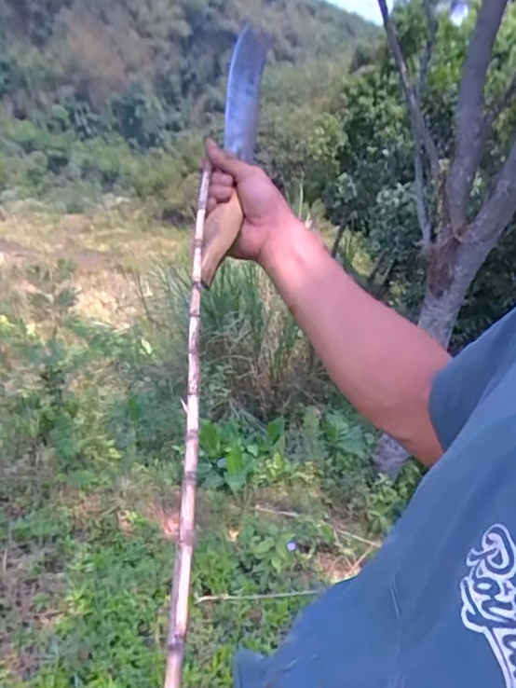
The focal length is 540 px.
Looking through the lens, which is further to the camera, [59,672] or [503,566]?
[59,672]

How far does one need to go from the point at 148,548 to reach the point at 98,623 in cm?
118.9

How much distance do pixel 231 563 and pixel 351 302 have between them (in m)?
1.47

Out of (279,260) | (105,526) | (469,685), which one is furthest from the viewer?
(105,526)

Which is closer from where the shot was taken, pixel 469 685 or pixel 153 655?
pixel 469 685

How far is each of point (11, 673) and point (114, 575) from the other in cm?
48.6

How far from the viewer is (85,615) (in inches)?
59.35

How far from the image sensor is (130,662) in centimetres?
141.0

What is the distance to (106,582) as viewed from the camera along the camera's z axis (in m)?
1.72

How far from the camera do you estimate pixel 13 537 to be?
2.08 meters

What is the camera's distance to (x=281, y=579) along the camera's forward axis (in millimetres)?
1721

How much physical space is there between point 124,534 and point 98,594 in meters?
1.15

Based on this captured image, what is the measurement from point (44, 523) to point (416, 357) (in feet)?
7.25

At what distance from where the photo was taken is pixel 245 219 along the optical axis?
1.791ft

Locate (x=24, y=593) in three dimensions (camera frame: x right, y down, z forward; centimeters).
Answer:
(-71.7, 76.5, 164.8)

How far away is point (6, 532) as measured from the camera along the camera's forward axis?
2.12m

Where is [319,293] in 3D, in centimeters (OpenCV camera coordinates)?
(6.2, -5.1, 53.4)

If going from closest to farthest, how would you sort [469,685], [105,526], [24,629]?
[469,685] → [24,629] → [105,526]

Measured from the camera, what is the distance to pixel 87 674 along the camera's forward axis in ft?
4.40

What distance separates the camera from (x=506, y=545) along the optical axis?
18.2 cm

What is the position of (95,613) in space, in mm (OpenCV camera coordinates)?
(-464, 770, 1532)

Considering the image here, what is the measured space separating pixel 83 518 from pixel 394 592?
2.74 meters
